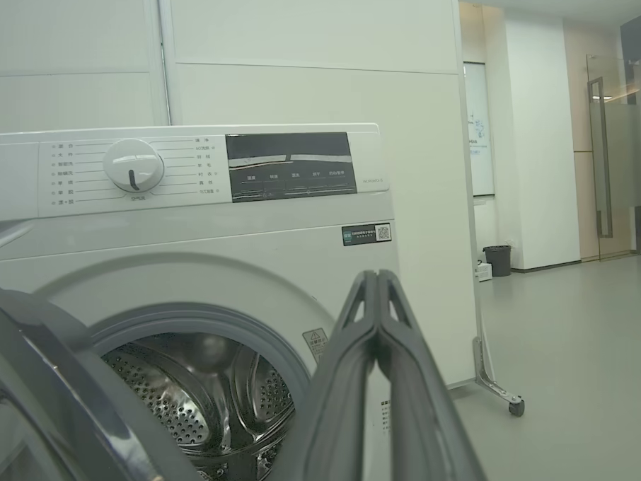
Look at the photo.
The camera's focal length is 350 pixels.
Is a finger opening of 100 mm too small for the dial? No
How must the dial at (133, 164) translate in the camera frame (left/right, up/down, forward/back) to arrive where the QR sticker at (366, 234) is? 212 mm right, 67 mm down, 90 mm forward
